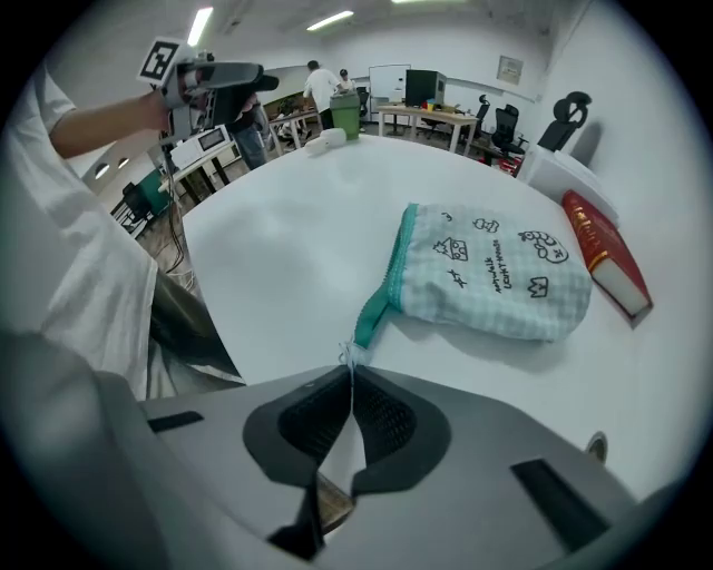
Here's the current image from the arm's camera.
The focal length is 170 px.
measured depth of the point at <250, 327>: 5.9 inches.
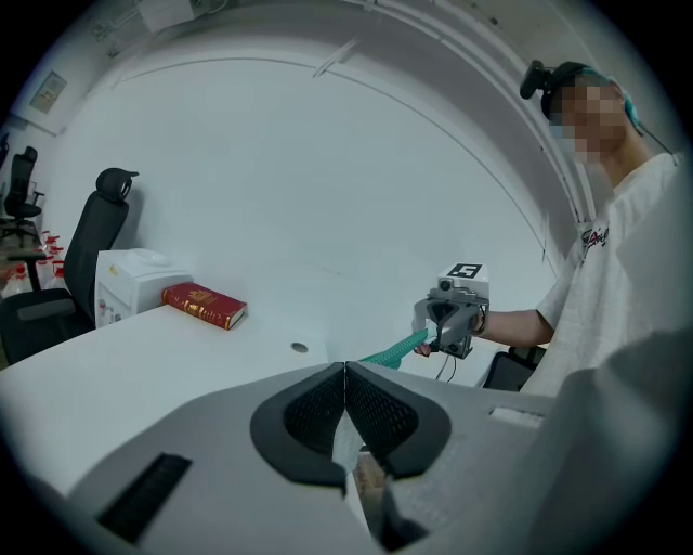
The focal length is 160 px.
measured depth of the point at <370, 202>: 27.5 inches.
